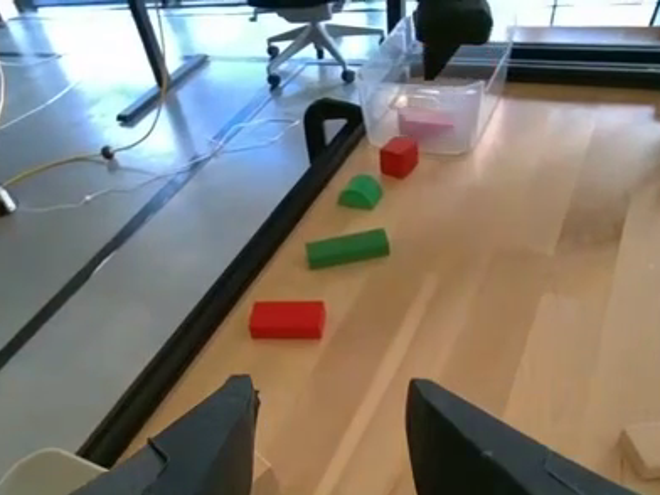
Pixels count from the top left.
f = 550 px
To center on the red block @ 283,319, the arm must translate left.
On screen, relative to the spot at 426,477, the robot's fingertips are higher.
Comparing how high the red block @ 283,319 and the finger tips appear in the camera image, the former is higher.
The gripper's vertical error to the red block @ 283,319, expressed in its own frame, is 4.3in down.
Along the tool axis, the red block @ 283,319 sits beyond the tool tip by 13.0in.
